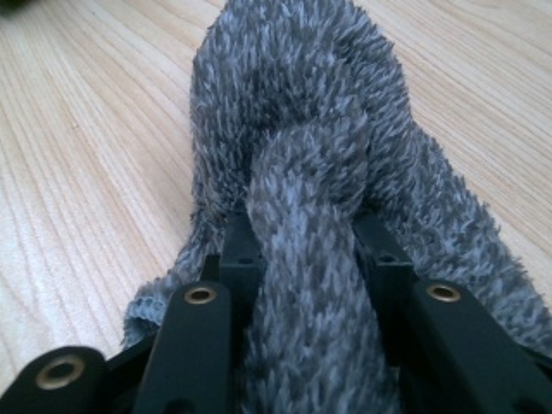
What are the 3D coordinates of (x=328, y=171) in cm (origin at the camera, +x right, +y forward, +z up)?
(1.2, 8.4, 0.8)

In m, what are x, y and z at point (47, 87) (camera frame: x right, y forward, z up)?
(-0.095, 0.152, 0.050)

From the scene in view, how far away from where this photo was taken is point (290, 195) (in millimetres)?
81

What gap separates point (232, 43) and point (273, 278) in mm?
59

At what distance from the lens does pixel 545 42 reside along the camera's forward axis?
0.175 meters

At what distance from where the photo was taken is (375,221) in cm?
9.1

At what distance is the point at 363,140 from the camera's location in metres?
0.086

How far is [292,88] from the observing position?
8.8 cm

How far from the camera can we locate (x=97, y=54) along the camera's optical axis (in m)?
0.162

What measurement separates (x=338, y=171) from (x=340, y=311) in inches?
1.24

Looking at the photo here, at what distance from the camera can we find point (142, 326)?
0.285ft

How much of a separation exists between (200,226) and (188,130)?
58mm

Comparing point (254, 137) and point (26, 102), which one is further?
point (26, 102)

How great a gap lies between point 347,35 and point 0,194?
0.410 feet

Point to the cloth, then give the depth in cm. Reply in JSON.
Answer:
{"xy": [307, 104], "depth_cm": 8.8}

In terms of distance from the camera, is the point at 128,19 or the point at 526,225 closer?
the point at 526,225

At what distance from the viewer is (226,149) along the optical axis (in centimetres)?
9.3

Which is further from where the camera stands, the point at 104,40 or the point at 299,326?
the point at 104,40
